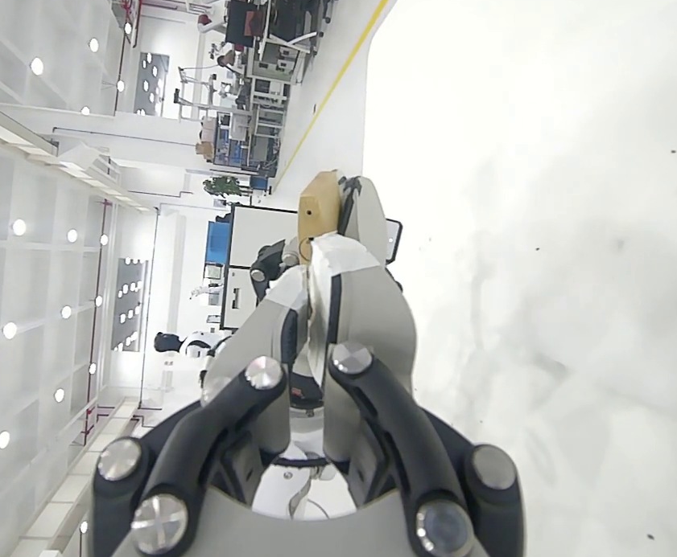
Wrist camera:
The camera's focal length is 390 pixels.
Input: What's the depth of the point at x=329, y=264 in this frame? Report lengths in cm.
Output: The point at x=329, y=264 sits about 10.5 cm away.
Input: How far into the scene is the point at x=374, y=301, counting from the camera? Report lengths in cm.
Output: 10.1 cm from the camera.
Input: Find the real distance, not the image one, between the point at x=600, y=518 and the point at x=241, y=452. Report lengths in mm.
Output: Around 230 mm, point to point.
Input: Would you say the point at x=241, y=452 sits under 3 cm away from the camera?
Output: No
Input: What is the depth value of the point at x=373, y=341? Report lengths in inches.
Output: Depth: 3.9 in.
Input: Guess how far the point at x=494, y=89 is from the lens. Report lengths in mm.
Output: Approximately 309 mm.
